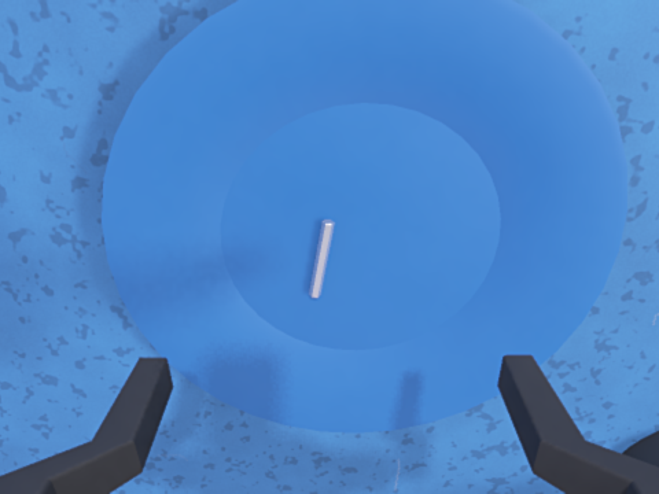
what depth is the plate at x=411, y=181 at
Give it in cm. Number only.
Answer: 19.3
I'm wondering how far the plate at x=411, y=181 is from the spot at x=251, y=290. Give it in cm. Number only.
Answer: 7.9
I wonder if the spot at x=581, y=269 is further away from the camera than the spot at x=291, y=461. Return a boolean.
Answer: False
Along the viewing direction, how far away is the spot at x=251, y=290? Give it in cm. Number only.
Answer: 21.5
